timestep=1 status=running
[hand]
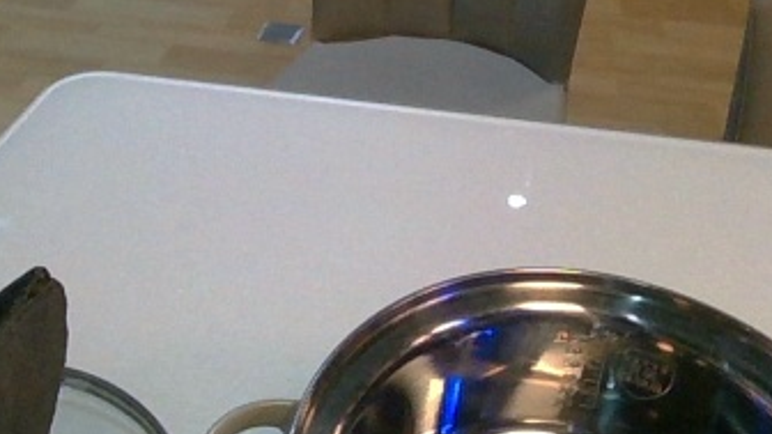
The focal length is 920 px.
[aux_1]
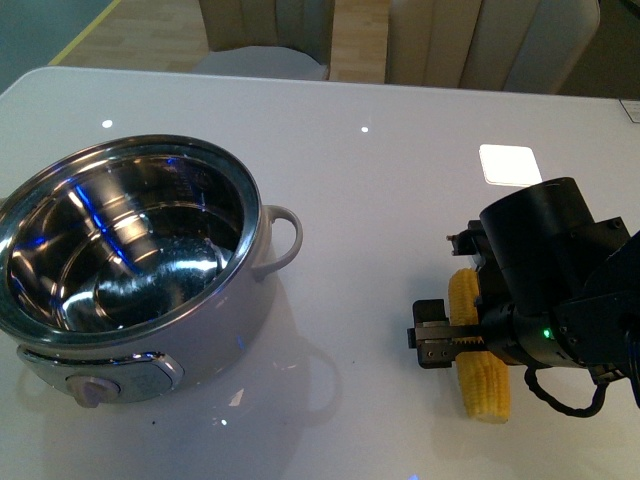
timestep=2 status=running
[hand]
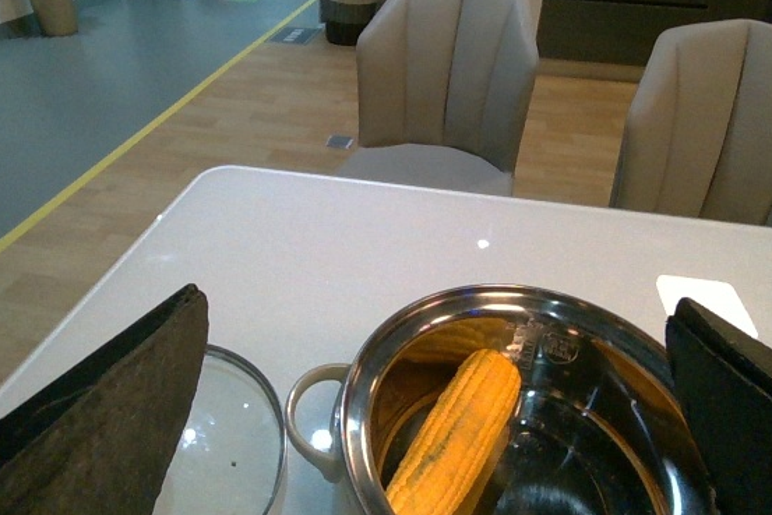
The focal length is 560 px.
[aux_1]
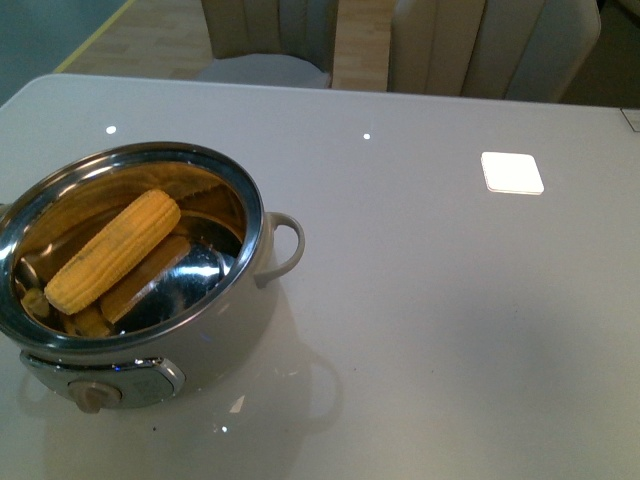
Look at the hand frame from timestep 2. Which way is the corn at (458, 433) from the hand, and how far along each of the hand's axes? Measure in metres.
Right 0.041 meters / down 0.253 meters / forward 0.161 meters
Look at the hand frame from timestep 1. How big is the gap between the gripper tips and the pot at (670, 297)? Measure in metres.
0.334 meters
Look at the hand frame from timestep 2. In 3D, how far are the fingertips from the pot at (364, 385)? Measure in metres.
0.272 meters
